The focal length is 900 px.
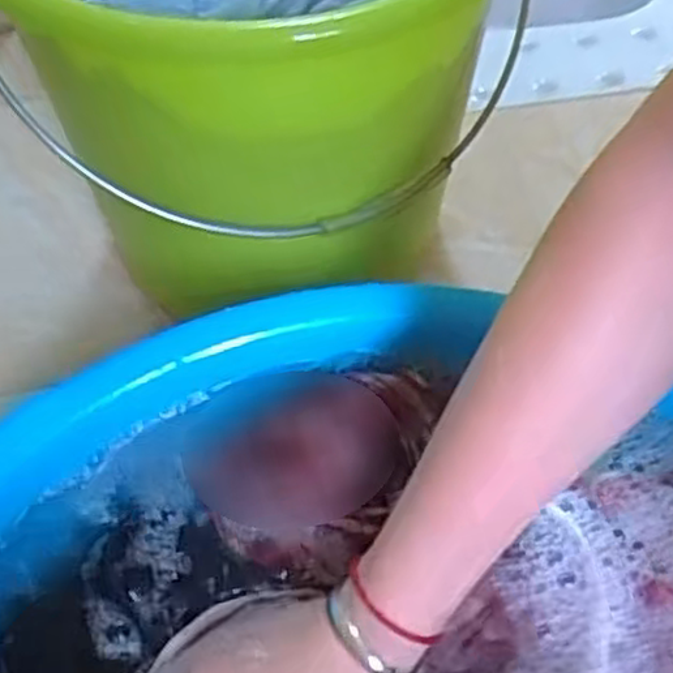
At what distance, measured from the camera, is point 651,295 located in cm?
31.5

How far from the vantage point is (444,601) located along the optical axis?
35.7 cm

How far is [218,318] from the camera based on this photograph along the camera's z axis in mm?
447

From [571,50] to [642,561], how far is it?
1.876 ft

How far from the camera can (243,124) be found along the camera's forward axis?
1.403 ft

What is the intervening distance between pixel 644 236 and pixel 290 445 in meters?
0.202

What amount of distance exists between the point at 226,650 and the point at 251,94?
9.43 inches

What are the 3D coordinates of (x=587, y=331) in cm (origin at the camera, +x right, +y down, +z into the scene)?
(9.0, -0.2, 32.1)

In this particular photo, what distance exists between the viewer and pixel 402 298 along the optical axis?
45.7 centimetres

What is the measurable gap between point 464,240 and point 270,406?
30.0 centimetres

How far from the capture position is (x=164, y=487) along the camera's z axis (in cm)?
43.5

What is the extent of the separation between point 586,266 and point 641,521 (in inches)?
6.11

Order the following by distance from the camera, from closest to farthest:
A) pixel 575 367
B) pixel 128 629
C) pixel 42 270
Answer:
1. pixel 575 367
2. pixel 128 629
3. pixel 42 270

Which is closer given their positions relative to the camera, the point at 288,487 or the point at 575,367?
the point at 575,367

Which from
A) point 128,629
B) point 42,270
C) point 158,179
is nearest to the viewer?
point 128,629

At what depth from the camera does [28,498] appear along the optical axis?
1.399 feet

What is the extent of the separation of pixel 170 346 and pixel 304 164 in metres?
0.121

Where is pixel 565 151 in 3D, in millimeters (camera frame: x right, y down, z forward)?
(191, -154, 736)

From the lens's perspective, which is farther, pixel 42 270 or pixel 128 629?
pixel 42 270

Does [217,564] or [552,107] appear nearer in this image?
[217,564]

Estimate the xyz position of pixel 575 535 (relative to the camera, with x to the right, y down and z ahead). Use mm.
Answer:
(108, 89, 415)

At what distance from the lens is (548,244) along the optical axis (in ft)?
1.078

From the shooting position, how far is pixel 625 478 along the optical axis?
42.2cm
